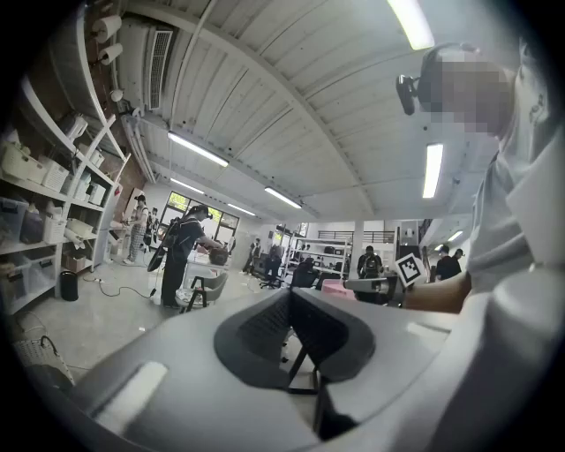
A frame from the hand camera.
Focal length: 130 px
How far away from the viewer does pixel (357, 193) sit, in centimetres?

It's roughly 289.9 centimetres from the lens.

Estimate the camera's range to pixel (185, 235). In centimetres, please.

About 150.4 centimetres from the camera.

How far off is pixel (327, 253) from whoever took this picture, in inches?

141.6 inches from the camera.

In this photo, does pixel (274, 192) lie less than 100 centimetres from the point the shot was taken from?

no

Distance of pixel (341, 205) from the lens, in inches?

Around 145.3 inches.

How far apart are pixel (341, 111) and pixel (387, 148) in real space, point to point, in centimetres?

About 90.4 centimetres apart.

